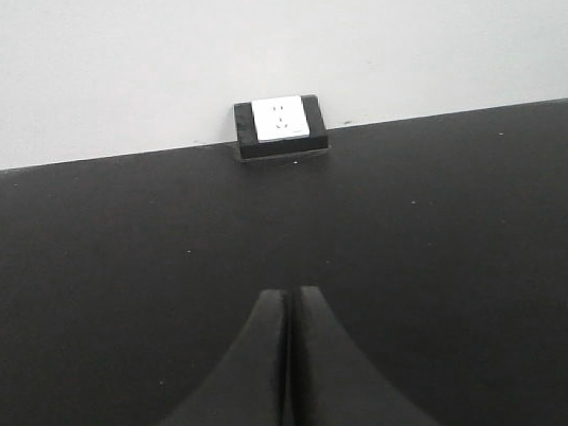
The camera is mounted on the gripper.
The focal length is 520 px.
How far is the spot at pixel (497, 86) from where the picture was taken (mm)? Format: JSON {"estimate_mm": 943}
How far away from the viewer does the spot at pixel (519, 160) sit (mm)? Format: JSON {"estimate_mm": 749}
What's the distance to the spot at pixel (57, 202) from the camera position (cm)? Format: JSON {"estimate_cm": 75.6}
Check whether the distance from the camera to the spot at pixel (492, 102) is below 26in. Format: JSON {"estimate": false}
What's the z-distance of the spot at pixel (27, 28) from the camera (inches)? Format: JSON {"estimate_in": 30.8}
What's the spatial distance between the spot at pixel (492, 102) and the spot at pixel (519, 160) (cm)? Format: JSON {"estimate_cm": 24.7}
